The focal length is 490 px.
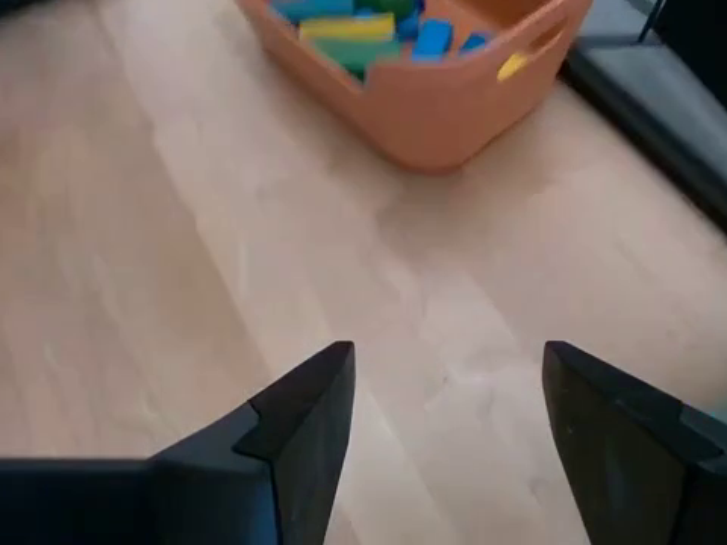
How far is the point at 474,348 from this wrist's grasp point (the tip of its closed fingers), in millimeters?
198

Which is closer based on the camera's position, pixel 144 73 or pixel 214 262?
pixel 214 262

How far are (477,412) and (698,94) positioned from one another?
4.842 feet

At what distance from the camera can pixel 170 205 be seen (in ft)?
1.223

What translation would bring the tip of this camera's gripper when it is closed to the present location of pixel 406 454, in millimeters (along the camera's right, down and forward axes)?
(5, 85, 170)

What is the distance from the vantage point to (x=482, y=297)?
1.021 feet

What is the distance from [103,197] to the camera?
1.257ft

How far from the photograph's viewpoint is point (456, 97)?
10.79 inches

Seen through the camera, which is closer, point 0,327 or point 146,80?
point 0,327

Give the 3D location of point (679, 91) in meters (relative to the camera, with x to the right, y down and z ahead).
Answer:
(0.901, -0.517, 1.321)

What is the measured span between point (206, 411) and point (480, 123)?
0.814ft

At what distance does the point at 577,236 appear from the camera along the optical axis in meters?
0.319

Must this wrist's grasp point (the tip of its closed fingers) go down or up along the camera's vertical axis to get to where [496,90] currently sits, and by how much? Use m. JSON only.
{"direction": "up", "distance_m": 0.128}

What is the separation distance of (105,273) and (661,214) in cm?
38.6

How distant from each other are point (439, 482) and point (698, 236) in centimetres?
23.3

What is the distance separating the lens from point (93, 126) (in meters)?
0.417

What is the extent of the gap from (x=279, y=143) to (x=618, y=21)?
1.531m

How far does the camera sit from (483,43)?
0.384 m

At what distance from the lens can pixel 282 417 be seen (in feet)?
0.231

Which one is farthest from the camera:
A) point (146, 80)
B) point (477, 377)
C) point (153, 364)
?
point (146, 80)

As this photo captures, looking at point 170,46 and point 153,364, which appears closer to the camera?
point 153,364

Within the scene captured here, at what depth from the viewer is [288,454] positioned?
0.065 m

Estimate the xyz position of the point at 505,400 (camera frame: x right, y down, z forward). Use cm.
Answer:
(8.4, 7.6, 28.3)

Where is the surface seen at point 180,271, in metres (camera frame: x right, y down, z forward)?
(-0.124, 0.000, 0.348)

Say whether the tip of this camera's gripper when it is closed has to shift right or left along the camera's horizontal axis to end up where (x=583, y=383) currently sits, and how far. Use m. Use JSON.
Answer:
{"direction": "right", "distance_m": 0.018}

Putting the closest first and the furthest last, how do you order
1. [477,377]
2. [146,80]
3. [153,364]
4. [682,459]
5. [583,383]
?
1. [682,459]
2. [583,383]
3. [477,377]
4. [153,364]
5. [146,80]

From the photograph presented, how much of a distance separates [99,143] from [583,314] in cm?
38.7
